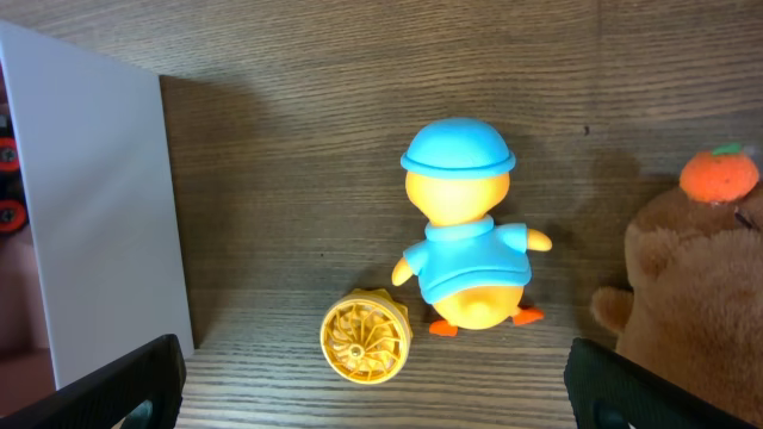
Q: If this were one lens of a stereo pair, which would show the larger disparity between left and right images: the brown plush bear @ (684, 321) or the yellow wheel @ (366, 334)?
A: the brown plush bear
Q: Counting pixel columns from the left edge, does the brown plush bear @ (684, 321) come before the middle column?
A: no
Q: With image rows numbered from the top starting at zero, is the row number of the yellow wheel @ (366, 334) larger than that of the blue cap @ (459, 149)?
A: yes
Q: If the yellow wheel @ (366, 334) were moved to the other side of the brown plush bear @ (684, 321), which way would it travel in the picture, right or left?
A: right
